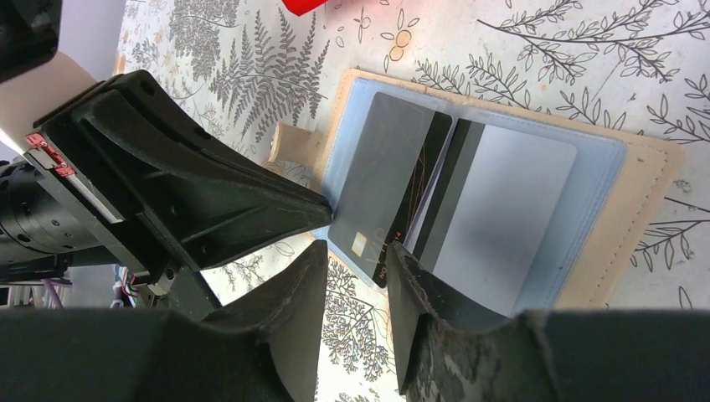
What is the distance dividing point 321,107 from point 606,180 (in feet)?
0.53

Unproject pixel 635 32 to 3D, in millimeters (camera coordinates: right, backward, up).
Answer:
(96, -124, 60)

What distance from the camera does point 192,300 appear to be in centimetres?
32.9

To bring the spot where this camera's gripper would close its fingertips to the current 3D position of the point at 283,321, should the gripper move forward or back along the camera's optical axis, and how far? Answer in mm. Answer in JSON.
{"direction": "back", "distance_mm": 80}

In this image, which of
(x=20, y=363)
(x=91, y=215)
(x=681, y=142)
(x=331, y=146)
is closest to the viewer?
(x=20, y=363)

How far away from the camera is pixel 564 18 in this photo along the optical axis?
138mm

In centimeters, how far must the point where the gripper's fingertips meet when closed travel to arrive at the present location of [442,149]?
5.9

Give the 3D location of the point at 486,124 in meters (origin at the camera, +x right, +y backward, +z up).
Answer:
(0.053, -0.151, 0.034)

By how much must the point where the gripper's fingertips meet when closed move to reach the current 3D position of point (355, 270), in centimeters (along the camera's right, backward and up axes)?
(-0.1, -4.8, -1.7)

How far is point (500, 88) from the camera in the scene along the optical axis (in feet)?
0.50

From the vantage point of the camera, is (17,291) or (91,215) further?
(17,291)

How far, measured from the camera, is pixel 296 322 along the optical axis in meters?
0.08

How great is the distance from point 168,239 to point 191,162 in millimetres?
44

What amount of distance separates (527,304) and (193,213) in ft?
0.55

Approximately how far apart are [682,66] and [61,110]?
0.757 ft

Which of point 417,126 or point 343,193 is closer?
point 417,126

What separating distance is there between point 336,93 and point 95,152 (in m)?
0.13

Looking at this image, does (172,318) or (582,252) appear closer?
(172,318)

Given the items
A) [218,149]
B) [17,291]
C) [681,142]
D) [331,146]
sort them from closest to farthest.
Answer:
[681,142]
[218,149]
[331,146]
[17,291]

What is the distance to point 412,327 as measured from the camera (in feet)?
0.26

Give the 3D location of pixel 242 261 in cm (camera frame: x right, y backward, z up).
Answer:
(-9.0, -28.1, -4.4)

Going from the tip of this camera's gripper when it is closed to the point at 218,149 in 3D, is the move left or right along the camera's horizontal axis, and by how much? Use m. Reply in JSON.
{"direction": "left", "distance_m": 0.073}

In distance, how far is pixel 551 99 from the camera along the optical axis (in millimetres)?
140

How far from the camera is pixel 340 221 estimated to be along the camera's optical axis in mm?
204

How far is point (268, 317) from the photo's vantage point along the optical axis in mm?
72

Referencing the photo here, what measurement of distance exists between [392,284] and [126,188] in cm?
13.4

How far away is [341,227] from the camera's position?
20.3cm
